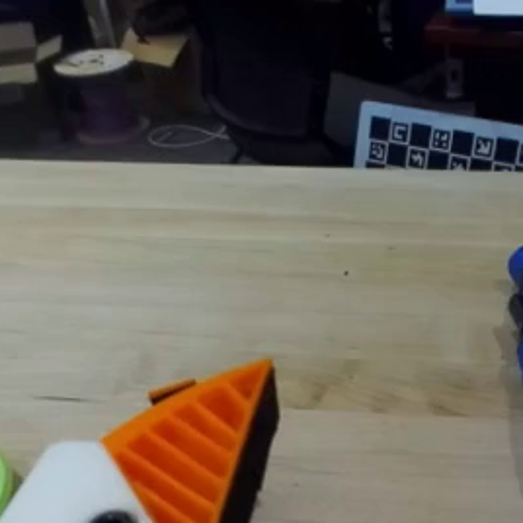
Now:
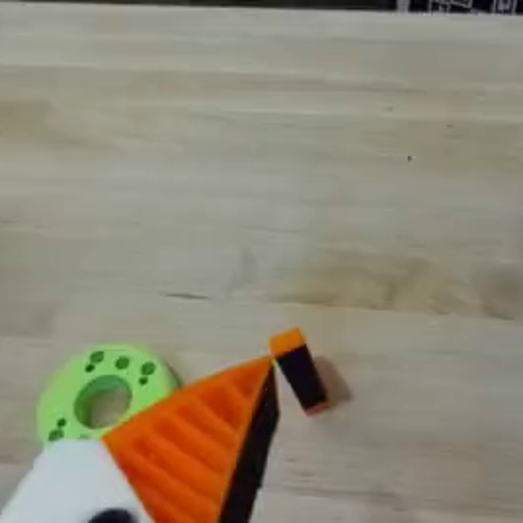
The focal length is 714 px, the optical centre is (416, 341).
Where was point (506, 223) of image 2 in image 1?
[454, 327]
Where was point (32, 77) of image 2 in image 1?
out of view
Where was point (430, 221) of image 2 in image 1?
[368, 326]
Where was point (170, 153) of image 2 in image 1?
[78, 269]
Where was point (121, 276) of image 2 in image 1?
out of view
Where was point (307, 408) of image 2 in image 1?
hidden
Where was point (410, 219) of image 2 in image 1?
[345, 324]
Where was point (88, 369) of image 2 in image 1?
out of view
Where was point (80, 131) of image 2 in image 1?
out of view
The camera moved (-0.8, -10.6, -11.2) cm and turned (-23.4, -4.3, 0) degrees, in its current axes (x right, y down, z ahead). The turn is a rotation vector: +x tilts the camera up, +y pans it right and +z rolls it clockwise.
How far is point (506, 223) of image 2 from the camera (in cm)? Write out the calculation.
Match in image 1: (454, 327)
Lens distortion: small
With the camera's turn undone = (454, 327) rotated by (23.4, 4.3, 0) degrees = (515, 14)
Parallax in y = 14 − 223 = -209 px
Pixels from centre = 14 − 341 = -327 px
Depth = (focal length × move down − pixels from centre × move ahead) ÷ parallax = (714 × (-10.6) − (-327) × (-11.2)) ÷ (-209) = (-7568.4 − 3662.4) ÷ (-209) = -11230.8 ÷ (-209) = 53.7 cm
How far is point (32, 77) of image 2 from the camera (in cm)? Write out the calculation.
Match in image 1: out of view, so can't triangulate
Depth by eye ≈ 64.8 cm
